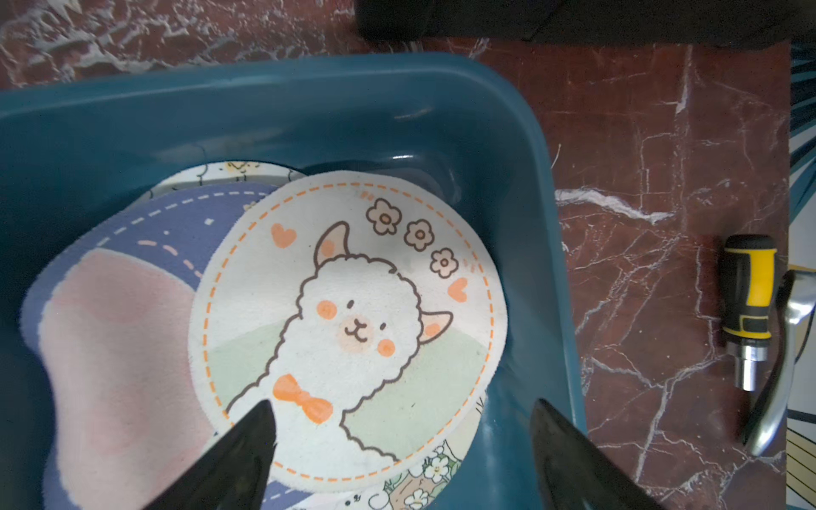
Operator: Do you know how far the fingertips are from the llama coaster located at <348, 327>?
1: 12 millimeters
2: 75 millimeters
3: 21 millimeters
4: 40 millimeters
Robot: 2: 75 millimeters
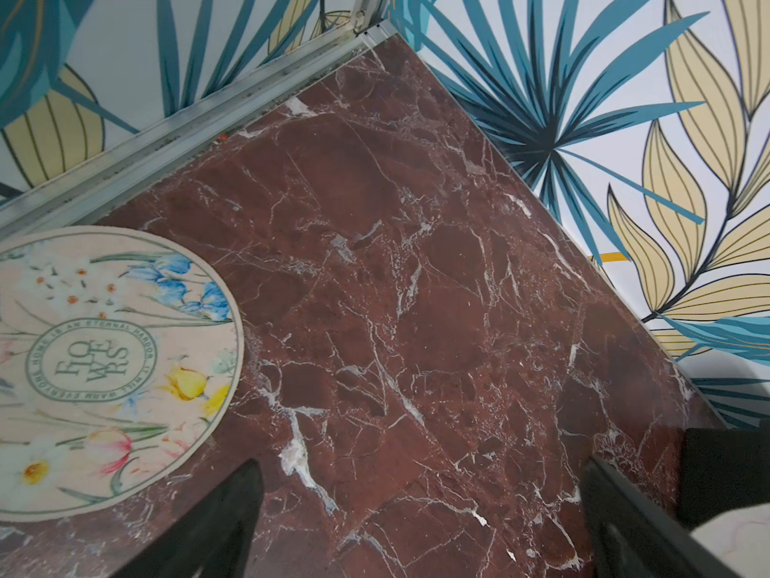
Operator: Do you know how far the fingertips are from the floral coaster located at <84, 360>?
1: 538 millimeters
2: 258 millimeters
3: 1121 millimeters
Robot: 2: 258 millimeters
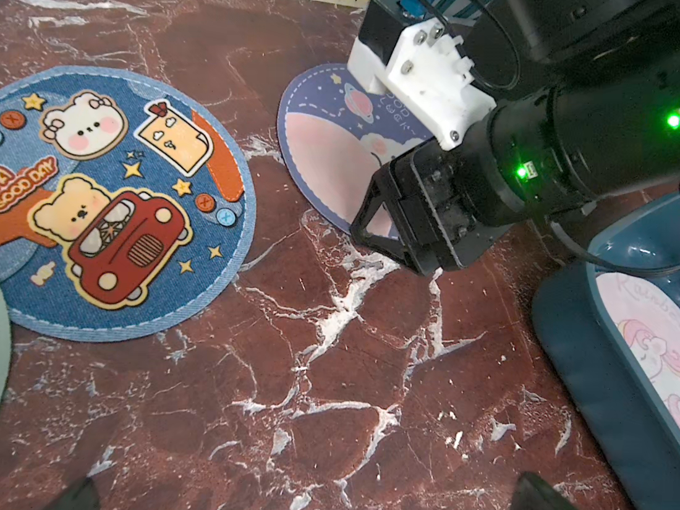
Operator: Do you know how far the fingertips are from the pink unicorn coaster located at <675, 381>?
1: 414 millimeters
2: 209 millimeters
Robot: 1: 414 millimeters
